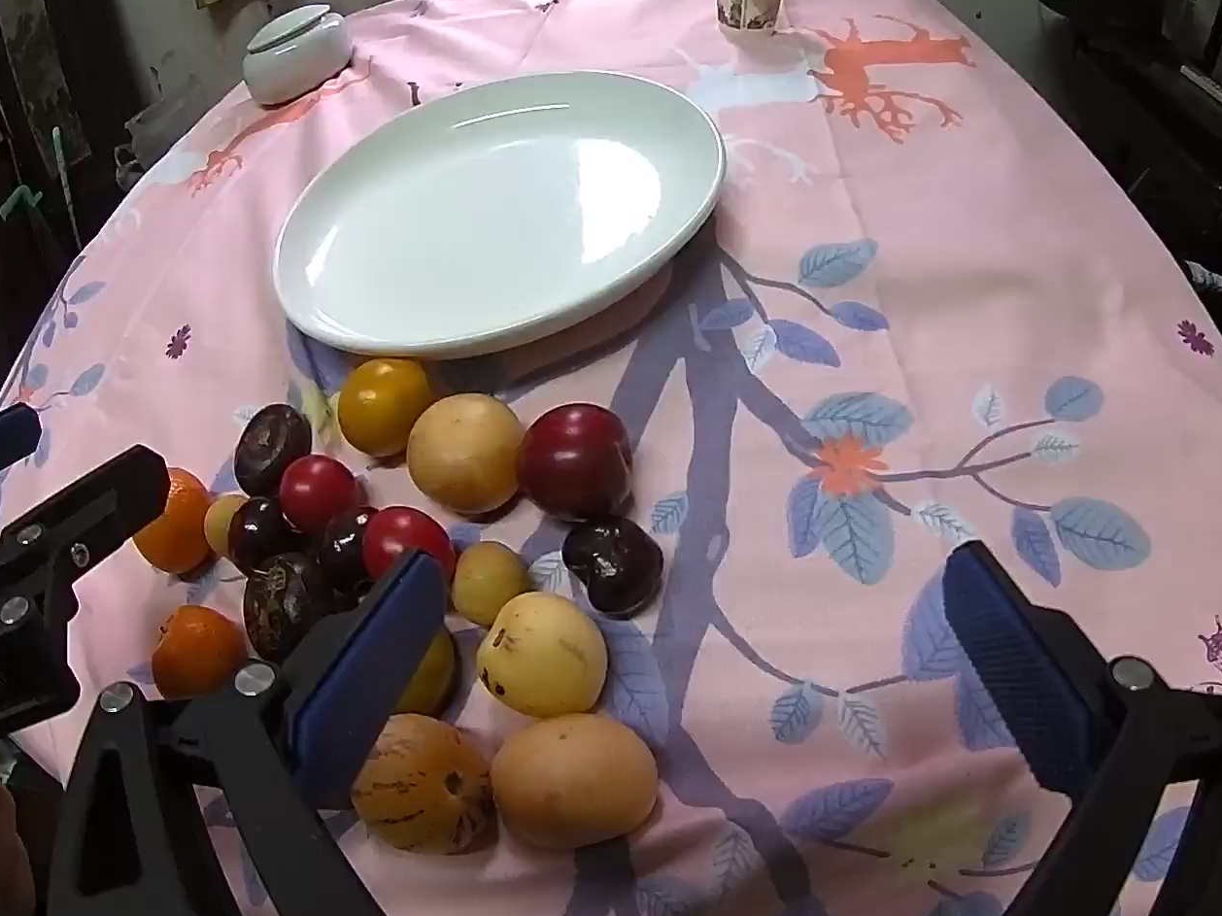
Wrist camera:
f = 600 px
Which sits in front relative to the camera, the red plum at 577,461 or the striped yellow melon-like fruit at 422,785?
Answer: striped yellow melon-like fruit
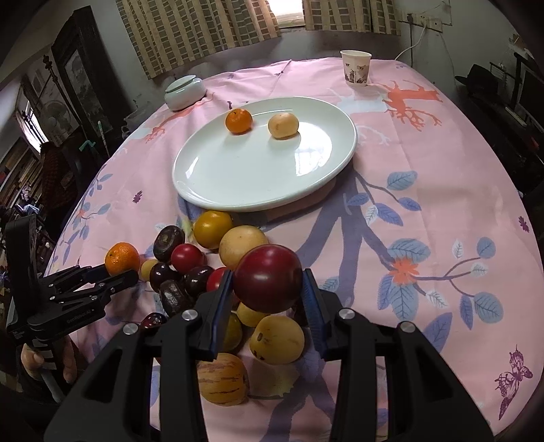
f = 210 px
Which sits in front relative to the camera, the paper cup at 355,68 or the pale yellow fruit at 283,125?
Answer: pale yellow fruit
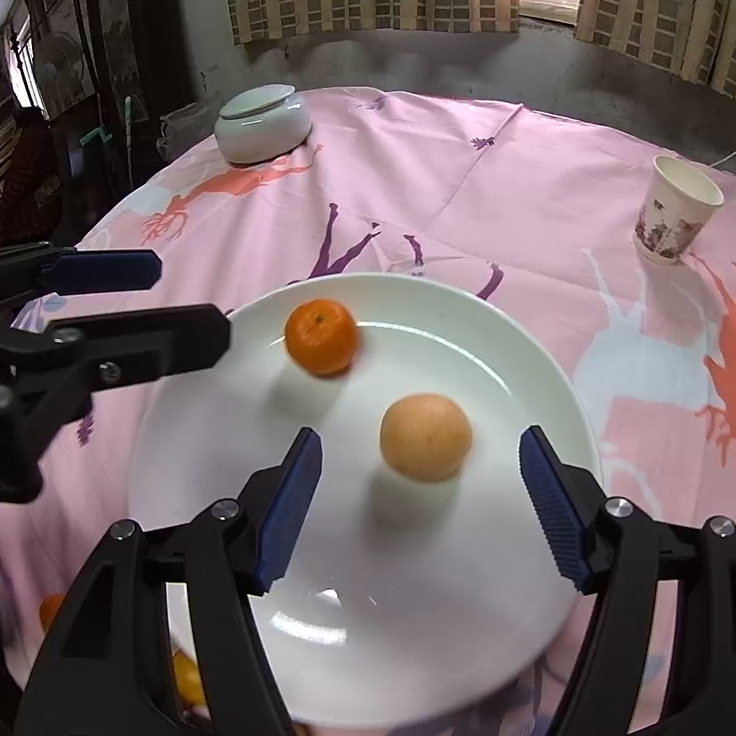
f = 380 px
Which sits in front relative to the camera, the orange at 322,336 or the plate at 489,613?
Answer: plate
